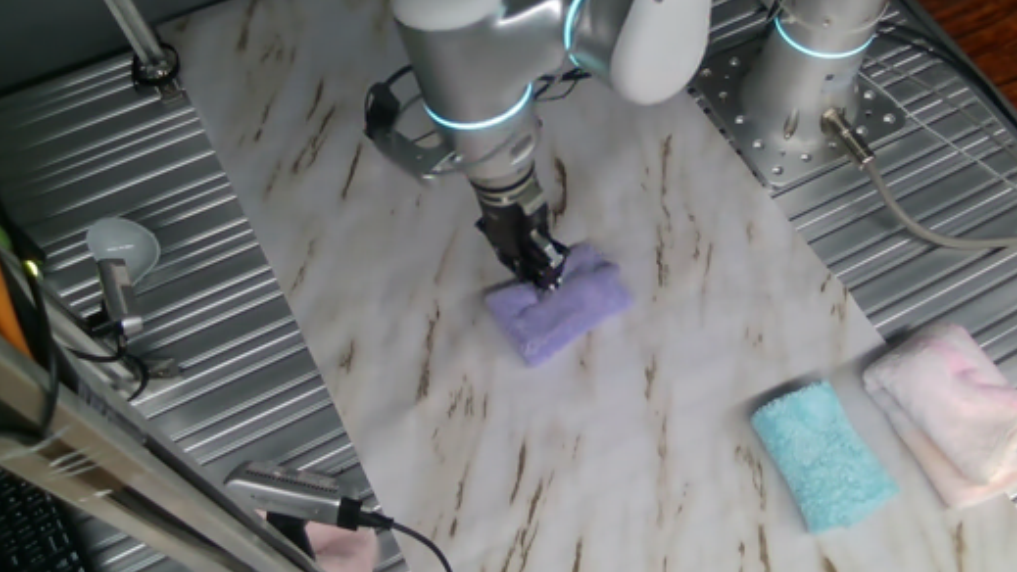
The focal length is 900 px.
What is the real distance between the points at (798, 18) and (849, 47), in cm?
7.3
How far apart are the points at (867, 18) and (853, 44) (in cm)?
4.1
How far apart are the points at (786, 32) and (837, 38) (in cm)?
6.5
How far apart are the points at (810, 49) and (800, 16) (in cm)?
4.7
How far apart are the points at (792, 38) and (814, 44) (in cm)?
2.9
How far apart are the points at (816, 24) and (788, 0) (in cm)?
4.5
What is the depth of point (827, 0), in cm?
100.9
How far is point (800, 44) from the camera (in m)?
1.081
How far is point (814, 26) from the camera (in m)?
1.048
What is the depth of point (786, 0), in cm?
106.3
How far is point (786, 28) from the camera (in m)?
1.087
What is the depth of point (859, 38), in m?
1.062
